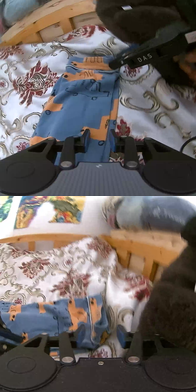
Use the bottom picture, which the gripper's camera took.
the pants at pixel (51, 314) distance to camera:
22.6 cm.
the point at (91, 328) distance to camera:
20.0 cm.
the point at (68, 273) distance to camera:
44.7 cm.
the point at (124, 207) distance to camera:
41.2 cm.
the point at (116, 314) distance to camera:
17.6 cm.
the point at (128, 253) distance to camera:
51.3 cm.
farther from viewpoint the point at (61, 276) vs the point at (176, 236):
The point at (61, 276).
